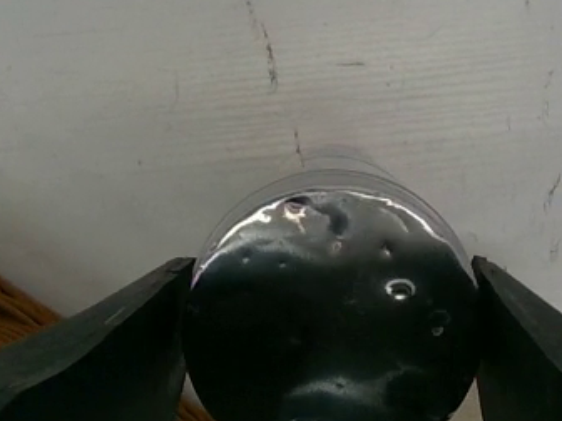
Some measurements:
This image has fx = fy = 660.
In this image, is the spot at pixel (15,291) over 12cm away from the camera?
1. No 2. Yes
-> 2
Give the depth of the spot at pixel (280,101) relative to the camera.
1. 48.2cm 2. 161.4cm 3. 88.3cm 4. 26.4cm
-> 4
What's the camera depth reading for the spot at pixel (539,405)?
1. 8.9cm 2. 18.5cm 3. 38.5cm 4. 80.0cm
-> 1
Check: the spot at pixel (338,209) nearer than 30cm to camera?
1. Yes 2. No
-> 1
